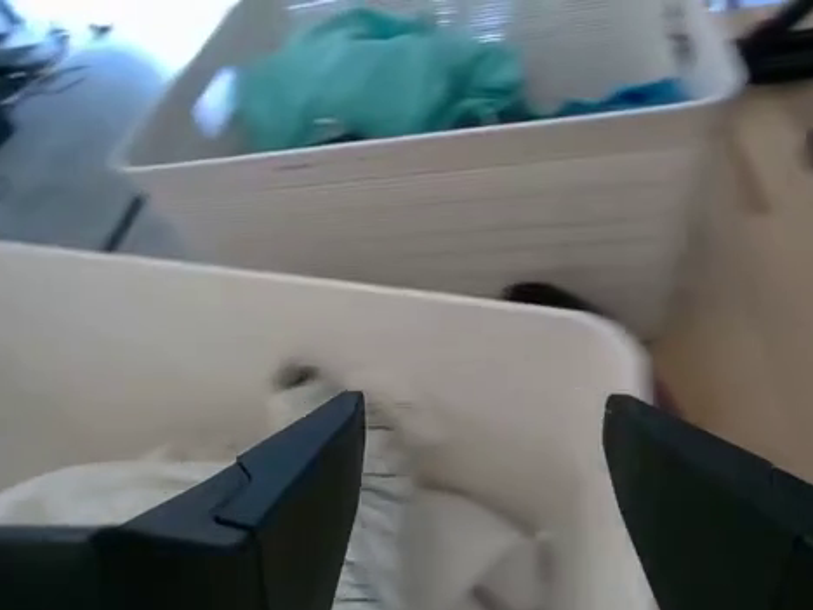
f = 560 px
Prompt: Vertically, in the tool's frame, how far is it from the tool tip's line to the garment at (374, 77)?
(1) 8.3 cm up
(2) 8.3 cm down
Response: (1) 8.3 cm up

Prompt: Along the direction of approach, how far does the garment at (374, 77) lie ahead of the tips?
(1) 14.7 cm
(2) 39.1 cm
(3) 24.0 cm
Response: (2) 39.1 cm

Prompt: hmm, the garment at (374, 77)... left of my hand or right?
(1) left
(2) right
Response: (1) left

